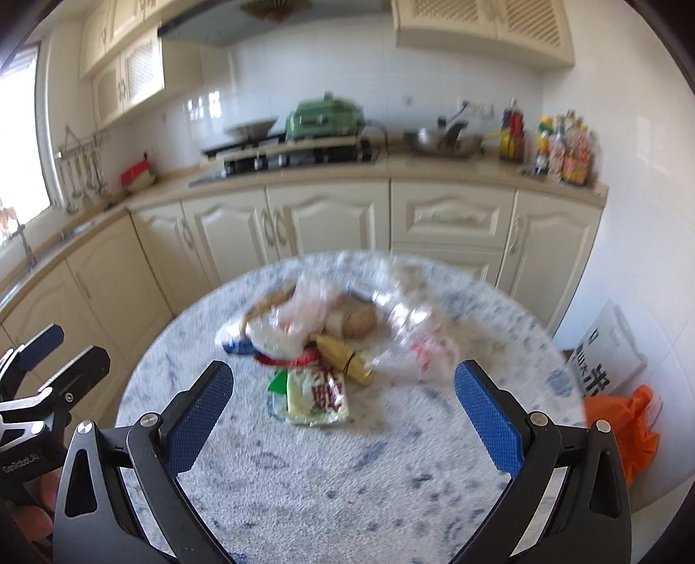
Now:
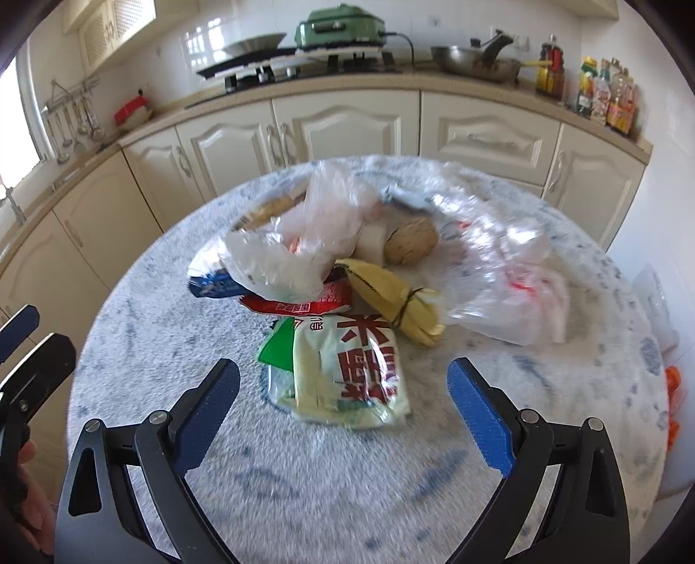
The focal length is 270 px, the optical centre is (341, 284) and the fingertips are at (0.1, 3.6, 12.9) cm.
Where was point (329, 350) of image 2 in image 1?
[307, 385]
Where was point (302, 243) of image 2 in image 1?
[291, 326]
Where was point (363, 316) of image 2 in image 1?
[327, 367]
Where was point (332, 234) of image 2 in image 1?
[309, 320]
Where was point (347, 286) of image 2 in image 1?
[318, 350]
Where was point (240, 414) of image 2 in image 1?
[255, 422]
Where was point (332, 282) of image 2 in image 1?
[309, 348]
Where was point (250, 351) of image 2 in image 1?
[261, 388]
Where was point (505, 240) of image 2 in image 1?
[410, 320]
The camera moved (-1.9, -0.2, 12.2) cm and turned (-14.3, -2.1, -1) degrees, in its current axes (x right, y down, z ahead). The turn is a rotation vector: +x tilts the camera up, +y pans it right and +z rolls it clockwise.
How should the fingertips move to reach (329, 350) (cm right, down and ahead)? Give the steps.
Match in image 1: (307, 385)
Lens distortion: too large to triangulate
Estimated depth ≈ 13.7 cm
Right of the camera = (x - centre x) × depth / focal length = (329 - 341) × 13.7 / 270 = -0.6 cm
Down from the camera = (y - centre y) × depth / focal length = (350 - 284) × 13.7 / 270 = 3.3 cm
Offset = (right, down, depth) - fingertips = (-0.6, 3.3, 13.7) - (0.1, 3.6, 12.9) = (-0.7, -0.3, 0.8) cm
Between the fingers? maybe
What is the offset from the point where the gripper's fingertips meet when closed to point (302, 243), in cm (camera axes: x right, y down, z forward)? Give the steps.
Match in image 1: (291, 326)
Lens distortion: too large to triangulate
Estimated depth ≈ 15.5 cm
Right of the camera = (x - centre x) × depth / focal length = (302 - 341) × 15.5 / 270 = -2.2 cm
Down from the camera = (y - centre y) × depth / focal length = (243 - 284) × 15.5 / 270 = -2.4 cm
Offset = (right, down, depth) - fingertips = (-2.2, -2.4, 15.5) - (0.1, 3.6, 12.9) = (-2.3, -6.0, 2.6) cm
Between the fingers? no
